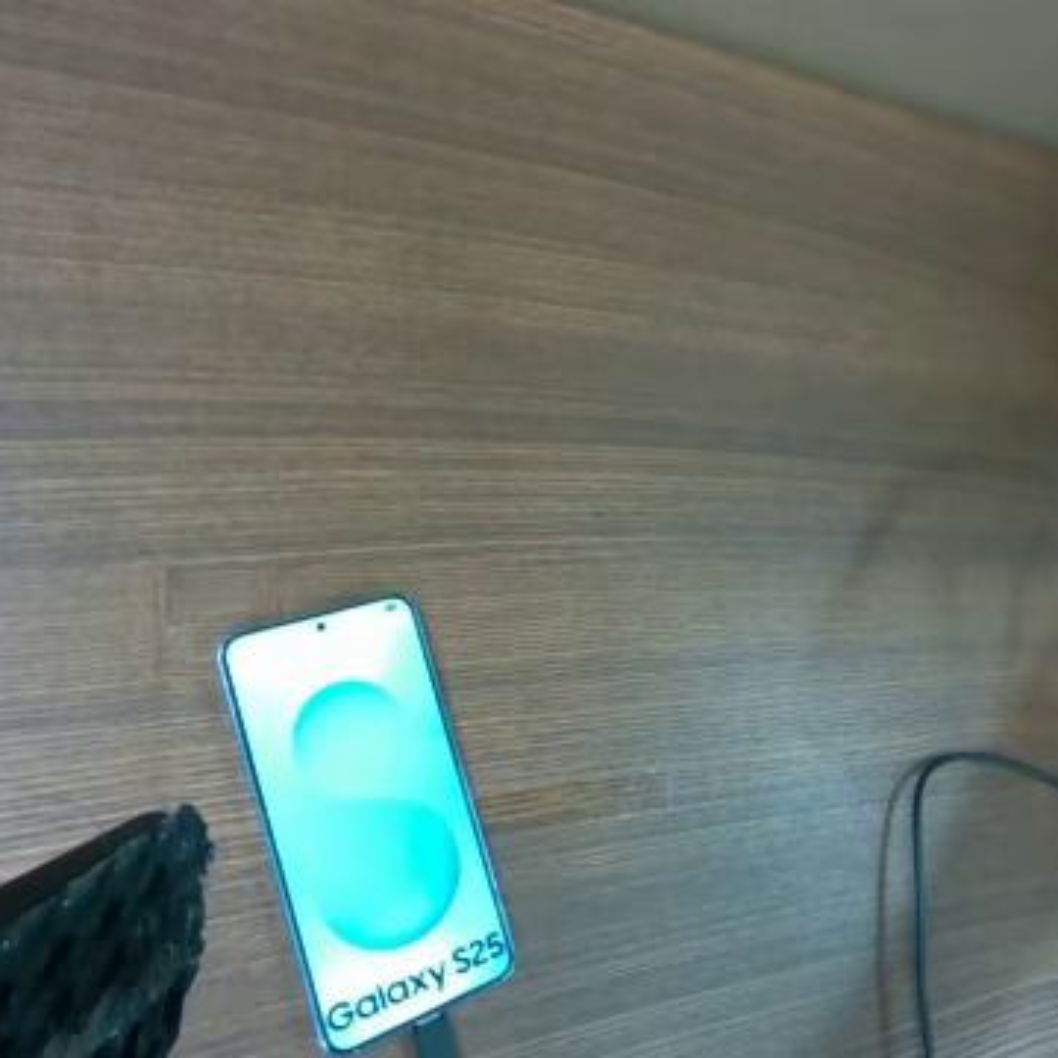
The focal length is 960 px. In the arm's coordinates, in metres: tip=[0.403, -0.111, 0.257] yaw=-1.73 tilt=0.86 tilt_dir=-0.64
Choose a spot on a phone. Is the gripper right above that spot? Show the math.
Phone: pixel (333, 686)
Spot straight below the gripper: (277, 823)
Offset right in the image ~ 0.014 m
Offset up in the image ~ 0.046 m
Image right, in the arm's axes = (cos(yaw), sin(yaw)) = (cos(-1.73), sin(-1.73)) = (-0.159, -0.987)
Image up, in the arm's axes = (-sin(yaw), cos(yaw)) = (0.987, -0.159)
Move = offset right * image right + offset up * image up = 0.014 * (-0.159, -0.987) + 0.046 * (0.987, -0.159) = (0.043, -0.021) m
Goal = tip + move = (0.403, -0.111) + (0.043, -0.021) = (0.446, -0.132) m
Distance to move = sqrt(0.043**2 + (-0.021)**2) = 0.048 m
Lined up (within 0.02 m)? 0.048 >= 0.02, so no
